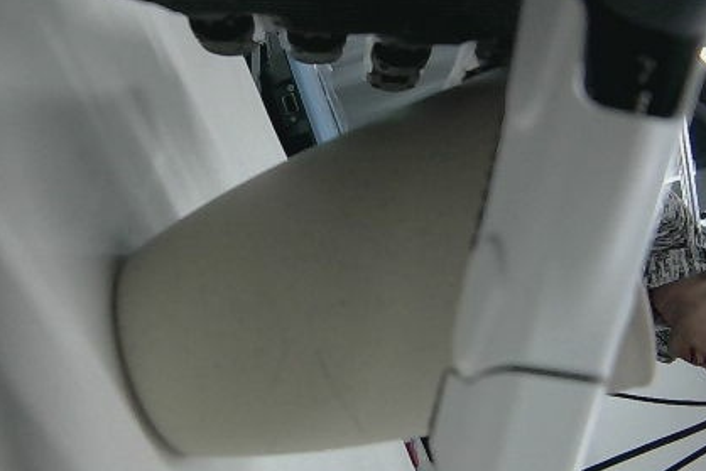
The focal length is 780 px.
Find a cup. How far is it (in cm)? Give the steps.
Pixel: (318, 286)
Endpoints: (285, 162), (405, 437)
Size in the image = sqrt((405 - 285)^2 + (437 - 162)^2) = 300 px
True size ≈ 6.3 cm
Depth = focal length * true size / size in the image = 780 * 6.3 / 300 = 16.4 cm
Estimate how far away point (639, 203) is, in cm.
7.7
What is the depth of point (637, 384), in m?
0.150
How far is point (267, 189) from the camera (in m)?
0.166
